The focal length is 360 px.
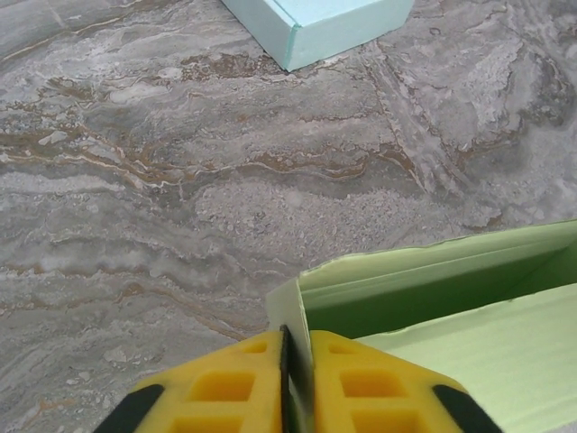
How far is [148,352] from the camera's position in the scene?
0.601 feet

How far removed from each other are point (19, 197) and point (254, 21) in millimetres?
212

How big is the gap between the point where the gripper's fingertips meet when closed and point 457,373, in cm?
5.2

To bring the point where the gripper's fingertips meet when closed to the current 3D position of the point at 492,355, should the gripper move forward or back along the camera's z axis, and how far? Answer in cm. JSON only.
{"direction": "forward", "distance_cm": 1.8}

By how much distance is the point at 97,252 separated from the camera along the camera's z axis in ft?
0.654

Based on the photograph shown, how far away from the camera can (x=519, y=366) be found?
0.111 meters

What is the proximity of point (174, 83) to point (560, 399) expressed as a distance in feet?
0.916

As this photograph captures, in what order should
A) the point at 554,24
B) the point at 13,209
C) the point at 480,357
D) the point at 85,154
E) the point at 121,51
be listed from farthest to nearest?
the point at 554,24 → the point at 121,51 → the point at 85,154 → the point at 13,209 → the point at 480,357

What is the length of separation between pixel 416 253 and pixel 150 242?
0.153 m

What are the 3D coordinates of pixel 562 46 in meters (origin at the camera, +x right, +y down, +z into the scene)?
(0.305, -0.193, 0.396)

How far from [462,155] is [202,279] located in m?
0.227

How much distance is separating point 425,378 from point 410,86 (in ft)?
0.988

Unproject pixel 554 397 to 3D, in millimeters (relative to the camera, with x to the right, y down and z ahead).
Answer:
(84, 58, 113)

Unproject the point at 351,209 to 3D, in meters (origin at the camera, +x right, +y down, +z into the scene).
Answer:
(0.040, -0.005, 0.246)

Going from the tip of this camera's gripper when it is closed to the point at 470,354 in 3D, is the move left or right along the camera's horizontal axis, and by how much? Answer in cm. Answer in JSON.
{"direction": "right", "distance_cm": 5.4}

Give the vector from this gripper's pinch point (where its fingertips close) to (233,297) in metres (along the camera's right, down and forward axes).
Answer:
(-0.035, 0.011, 0.111)

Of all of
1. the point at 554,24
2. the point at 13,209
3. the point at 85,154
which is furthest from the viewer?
the point at 554,24

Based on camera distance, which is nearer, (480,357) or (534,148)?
(480,357)

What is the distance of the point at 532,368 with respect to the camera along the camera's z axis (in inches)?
4.42

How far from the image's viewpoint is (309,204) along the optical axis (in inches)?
9.50

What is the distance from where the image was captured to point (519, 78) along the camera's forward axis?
35.4 cm

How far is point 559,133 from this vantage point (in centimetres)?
33.0

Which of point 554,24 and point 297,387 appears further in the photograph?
point 554,24

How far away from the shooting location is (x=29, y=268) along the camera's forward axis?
0.619 ft

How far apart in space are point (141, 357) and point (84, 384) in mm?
28

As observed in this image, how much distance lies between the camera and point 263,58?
293mm

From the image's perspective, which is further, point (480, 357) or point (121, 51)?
point (121, 51)
